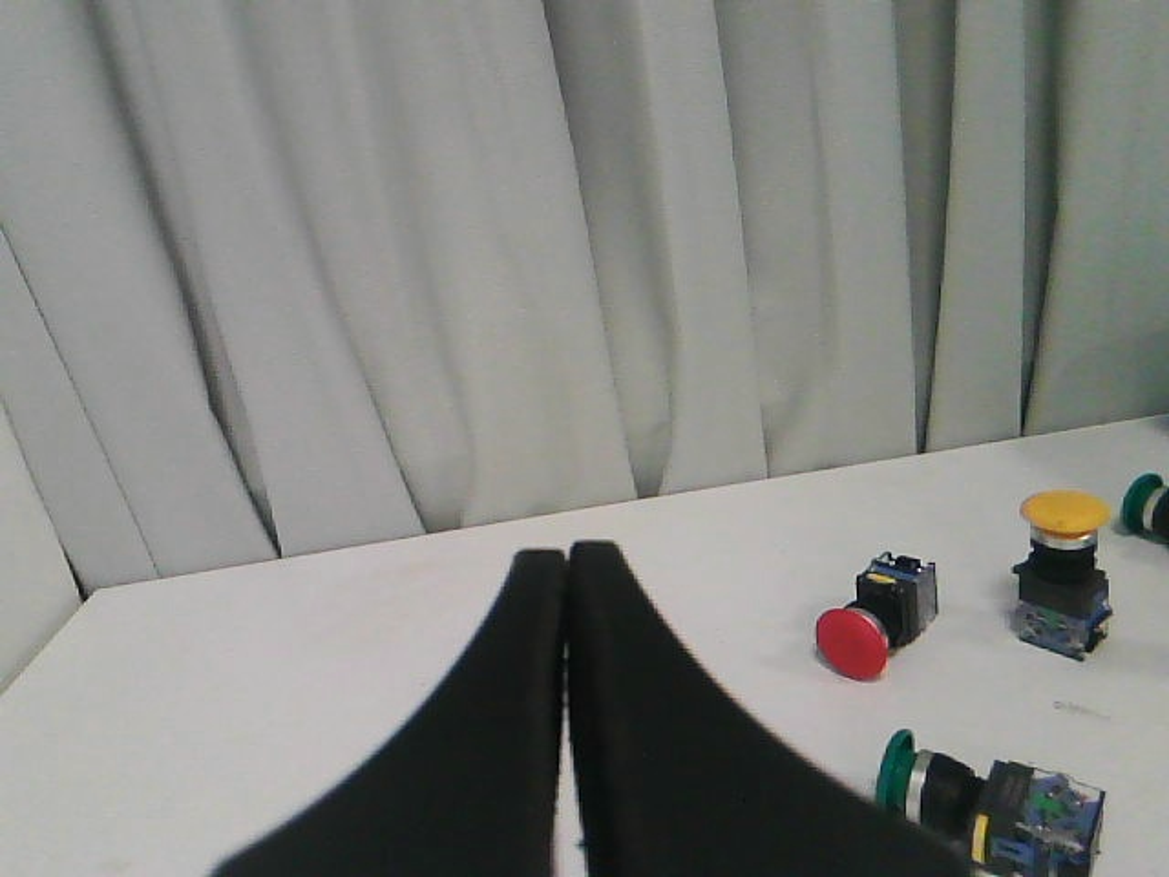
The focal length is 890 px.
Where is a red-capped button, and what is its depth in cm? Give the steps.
Position in the image: (850, 638)
Edges: (817, 644), (888, 644)
Size in pixels = 888 - 817 = 71 px
Actual size ≈ 3.6 cm
Depth = focal length * actual size / size in pixels = 890 * 3.6 / 71 = 45.1 cm
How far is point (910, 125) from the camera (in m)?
0.612
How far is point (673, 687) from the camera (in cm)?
8.2
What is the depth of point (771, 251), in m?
0.644
